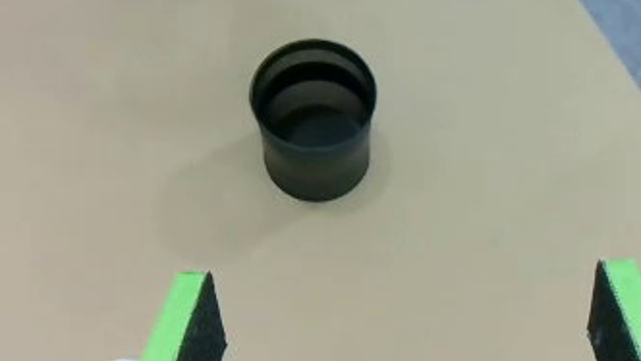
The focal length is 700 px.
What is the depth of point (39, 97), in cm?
54.3
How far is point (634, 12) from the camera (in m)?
1.825
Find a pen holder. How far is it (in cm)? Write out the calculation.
Pixel: (313, 87)
Edges: (312, 41), (312, 199)
Apparent size = 199 - 41 = 158 px
Real size ≈ 11.6 cm
Distance = focal length * real size / apparent size = 700 * 11.6 / 158 = 51.4 cm
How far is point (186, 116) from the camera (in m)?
0.546
